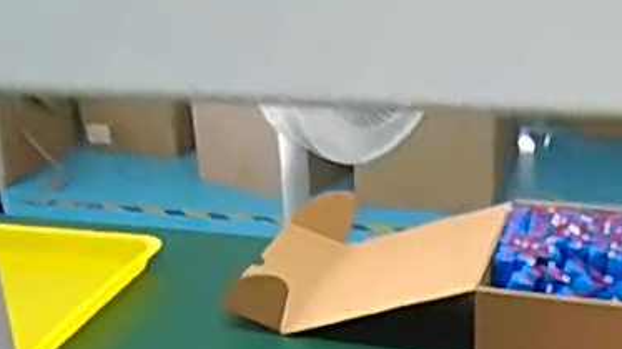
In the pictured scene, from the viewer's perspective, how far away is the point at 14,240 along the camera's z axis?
899 millimetres

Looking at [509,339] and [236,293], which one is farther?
[236,293]

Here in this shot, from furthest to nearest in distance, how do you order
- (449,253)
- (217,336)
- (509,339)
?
(449,253), (217,336), (509,339)

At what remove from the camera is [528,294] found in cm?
77.4

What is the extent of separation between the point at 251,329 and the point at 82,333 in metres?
0.171

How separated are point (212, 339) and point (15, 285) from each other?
0.616 ft

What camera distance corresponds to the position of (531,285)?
80.7cm

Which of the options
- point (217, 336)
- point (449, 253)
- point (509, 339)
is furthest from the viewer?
point (449, 253)

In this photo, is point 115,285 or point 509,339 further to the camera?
point 115,285

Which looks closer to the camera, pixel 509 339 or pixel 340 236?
pixel 509 339

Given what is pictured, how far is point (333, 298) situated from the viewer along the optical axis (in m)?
0.935

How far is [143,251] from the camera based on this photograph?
1.023 meters

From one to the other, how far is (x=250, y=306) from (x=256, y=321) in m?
0.016

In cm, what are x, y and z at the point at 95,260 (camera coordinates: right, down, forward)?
(-22.3, 8.9, 96.9)

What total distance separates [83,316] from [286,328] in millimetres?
199

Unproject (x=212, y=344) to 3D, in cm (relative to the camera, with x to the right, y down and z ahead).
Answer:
(-9.3, 16.0, 88.0)

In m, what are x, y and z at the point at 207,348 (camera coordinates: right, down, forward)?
(-0.097, 0.163, 0.878)

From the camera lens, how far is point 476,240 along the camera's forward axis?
972 millimetres

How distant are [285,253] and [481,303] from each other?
0.263 metres

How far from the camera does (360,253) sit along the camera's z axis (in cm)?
99.1

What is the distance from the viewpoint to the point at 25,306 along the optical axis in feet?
2.803

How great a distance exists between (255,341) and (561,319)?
285mm

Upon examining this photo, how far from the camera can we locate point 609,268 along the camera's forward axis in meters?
0.827
